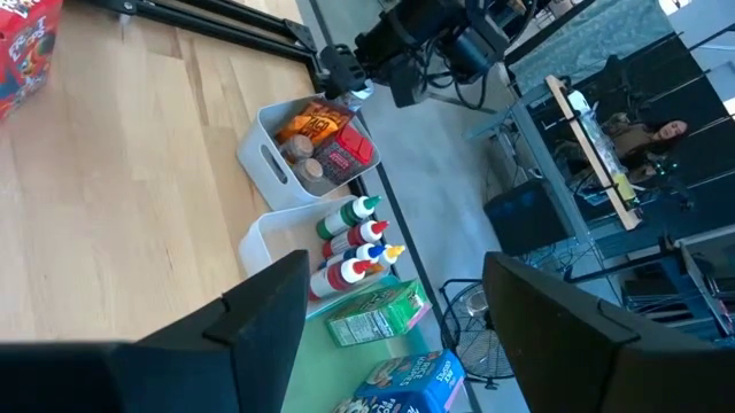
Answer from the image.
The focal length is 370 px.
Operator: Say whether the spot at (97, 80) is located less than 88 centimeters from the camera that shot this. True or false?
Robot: True
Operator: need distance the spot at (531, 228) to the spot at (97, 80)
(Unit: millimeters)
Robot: Approx. 2787 millimeters
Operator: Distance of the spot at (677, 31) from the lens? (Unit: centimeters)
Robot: Approx. 341.9 centimeters
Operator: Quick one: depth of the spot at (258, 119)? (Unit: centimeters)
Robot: Approx. 46.5 centimeters
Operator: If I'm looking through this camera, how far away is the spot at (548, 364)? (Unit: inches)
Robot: Approx. 3.0 inches
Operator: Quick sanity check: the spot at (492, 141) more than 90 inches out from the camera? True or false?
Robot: True
